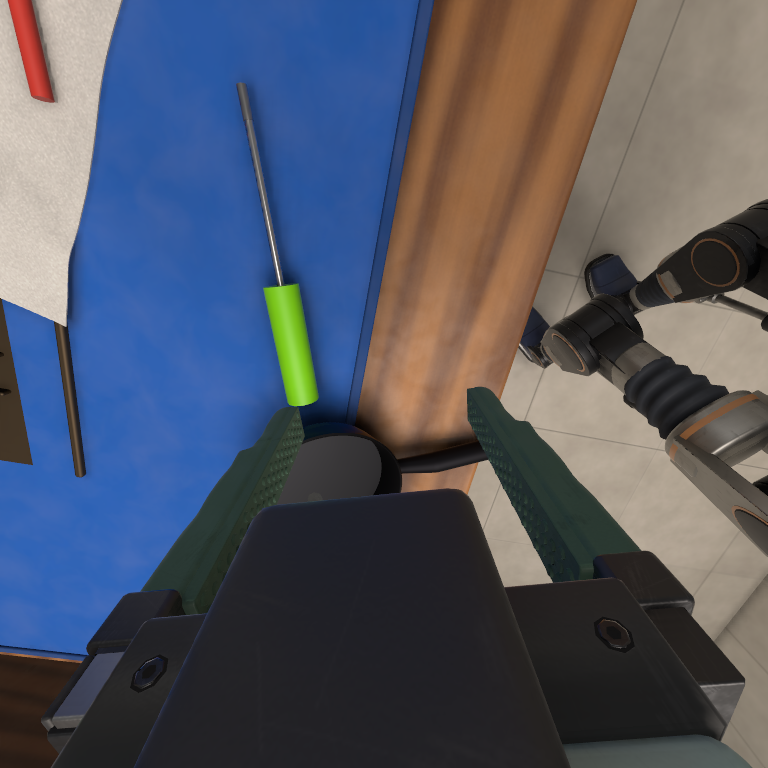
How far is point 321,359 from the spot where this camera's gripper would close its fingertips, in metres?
0.159

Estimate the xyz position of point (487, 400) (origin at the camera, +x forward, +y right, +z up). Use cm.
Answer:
(14.7, 4.4, -0.7)

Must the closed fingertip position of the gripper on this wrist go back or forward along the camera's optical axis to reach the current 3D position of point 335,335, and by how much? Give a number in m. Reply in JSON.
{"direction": "forward", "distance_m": 0.137}

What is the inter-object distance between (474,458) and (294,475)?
17.5 cm

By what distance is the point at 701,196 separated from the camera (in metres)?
0.942

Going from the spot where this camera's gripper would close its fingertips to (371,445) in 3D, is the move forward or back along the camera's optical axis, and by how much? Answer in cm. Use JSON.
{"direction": "forward", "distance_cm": 18.0}

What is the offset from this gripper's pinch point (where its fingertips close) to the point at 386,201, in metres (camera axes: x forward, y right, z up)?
(0.097, 0.002, 0.155)

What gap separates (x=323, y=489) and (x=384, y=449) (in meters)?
0.081

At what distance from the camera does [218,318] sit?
0.299 m

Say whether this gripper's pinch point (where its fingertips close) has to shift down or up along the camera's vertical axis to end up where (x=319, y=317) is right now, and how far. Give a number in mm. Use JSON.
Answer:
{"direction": "up", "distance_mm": 72}

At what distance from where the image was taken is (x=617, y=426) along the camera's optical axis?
1190 mm

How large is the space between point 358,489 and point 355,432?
9.3cm

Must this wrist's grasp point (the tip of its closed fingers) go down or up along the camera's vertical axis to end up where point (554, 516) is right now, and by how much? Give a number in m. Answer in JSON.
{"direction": "down", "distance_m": 0.018}

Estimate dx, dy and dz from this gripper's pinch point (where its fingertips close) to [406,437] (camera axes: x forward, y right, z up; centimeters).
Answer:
(18.9, 2.3, -4.2)

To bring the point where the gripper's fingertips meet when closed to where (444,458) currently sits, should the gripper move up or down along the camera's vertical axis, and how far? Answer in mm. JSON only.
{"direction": "down", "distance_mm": 59}

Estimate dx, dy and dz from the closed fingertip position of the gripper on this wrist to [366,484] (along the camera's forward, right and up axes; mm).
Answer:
(198, -19, -93)

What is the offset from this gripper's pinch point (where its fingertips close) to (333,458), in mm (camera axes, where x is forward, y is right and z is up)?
(168, -49, -59)

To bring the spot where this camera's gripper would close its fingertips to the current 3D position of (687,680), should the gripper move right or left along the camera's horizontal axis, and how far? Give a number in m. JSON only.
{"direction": "right", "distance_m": 0.038}

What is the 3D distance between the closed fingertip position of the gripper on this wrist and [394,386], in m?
0.170

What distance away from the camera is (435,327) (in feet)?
1.041
